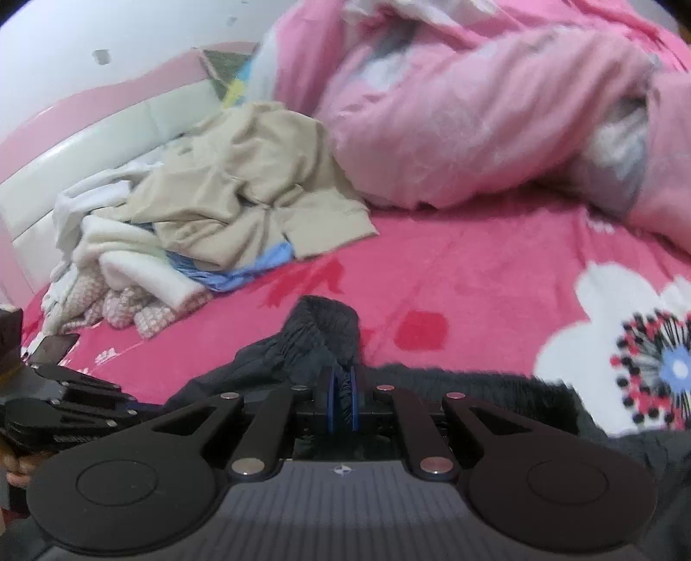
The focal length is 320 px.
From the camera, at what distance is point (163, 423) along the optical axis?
0.063m

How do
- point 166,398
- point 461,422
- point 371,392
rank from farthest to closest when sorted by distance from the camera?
point 166,398, point 371,392, point 461,422

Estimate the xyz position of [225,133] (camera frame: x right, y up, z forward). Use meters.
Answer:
(-0.194, 0.246, 0.440)

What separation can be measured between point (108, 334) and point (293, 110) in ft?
1.526

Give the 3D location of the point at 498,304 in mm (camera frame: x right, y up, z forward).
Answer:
(124, -15, 236)

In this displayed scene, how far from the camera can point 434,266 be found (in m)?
0.302

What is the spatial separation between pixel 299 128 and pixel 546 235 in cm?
39.3

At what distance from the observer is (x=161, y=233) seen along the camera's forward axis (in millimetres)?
343

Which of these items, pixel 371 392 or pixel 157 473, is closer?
pixel 157 473

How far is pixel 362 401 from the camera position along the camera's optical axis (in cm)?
8.9

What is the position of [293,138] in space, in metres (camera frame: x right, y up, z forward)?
(-0.085, 0.238, 0.465)

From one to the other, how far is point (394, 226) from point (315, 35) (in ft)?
1.229

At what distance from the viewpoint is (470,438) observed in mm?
61

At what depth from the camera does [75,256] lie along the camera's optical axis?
0.347 m

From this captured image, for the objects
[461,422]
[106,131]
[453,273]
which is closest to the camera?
[461,422]

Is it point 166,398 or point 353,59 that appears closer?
point 166,398

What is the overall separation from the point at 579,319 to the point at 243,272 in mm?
362

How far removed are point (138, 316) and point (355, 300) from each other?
28.0 cm

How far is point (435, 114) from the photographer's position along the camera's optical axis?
11.89 inches

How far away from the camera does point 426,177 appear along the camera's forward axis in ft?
1.166

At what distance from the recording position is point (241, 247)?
393 millimetres

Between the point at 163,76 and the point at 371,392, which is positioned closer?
the point at 371,392

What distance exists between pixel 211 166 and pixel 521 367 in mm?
456
